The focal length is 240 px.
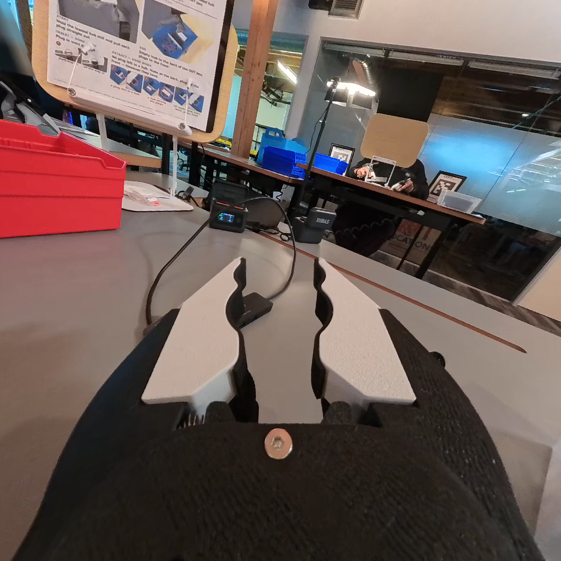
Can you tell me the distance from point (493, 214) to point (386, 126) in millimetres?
2641

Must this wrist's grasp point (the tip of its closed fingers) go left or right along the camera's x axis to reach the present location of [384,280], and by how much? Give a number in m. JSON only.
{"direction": "right", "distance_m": 0.223}

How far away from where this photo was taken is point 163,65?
0.453m

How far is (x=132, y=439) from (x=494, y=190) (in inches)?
162.31

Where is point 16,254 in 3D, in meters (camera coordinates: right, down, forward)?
(-0.288, -0.029, 0.257)

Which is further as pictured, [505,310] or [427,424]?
[505,310]

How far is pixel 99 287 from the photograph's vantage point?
0.246 metres

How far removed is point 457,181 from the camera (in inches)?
83.85

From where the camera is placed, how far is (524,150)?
8.957 feet

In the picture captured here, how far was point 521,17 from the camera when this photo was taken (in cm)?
239.8

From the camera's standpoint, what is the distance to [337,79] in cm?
139.8

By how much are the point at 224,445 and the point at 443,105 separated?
4189 millimetres

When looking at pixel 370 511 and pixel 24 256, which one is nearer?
pixel 370 511

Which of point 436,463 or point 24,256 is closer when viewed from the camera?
point 436,463

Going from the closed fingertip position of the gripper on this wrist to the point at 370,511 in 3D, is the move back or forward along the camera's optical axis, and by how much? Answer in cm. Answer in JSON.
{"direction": "back", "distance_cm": 11.2}

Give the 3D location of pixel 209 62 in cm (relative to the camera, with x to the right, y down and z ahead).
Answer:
(-14.1, -43.0, 46.5)

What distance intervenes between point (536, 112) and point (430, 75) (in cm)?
273.3

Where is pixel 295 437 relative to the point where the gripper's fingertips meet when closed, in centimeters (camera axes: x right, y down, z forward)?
(0.4, 4.8, -10.2)

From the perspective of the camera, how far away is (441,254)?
11.233ft

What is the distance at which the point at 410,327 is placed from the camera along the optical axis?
0.350 meters

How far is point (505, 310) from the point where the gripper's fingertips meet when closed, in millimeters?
3846

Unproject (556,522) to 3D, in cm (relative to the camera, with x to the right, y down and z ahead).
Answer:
(18.8, 16.4, 16.0)

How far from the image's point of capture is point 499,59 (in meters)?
2.558

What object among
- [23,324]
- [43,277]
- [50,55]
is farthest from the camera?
[50,55]

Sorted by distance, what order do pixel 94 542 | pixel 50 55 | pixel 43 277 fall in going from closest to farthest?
pixel 94 542 → pixel 43 277 → pixel 50 55

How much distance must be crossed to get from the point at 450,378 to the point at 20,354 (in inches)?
9.96

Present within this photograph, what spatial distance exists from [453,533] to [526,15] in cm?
434.9
